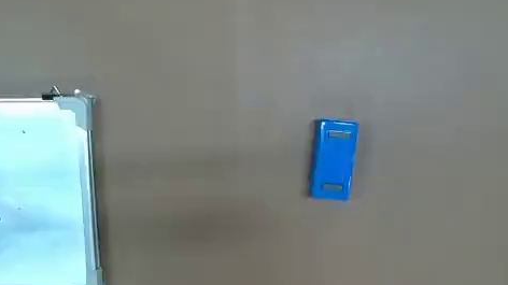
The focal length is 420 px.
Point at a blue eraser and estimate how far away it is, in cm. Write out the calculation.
Pixel: (334, 134)
Edges: (330, 198), (337, 121)
Size in pixels = sqrt((337 - 330)**2 + (198 - 121)**2) = 77 px
Physical size ~ 10.5 cm
Depth = focal length * physical size / size in pixels = 420 * 10.5 / 77 = 57.3 cm
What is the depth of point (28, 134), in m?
0.58
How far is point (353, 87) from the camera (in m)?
0.58
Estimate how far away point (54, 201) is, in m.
0.60
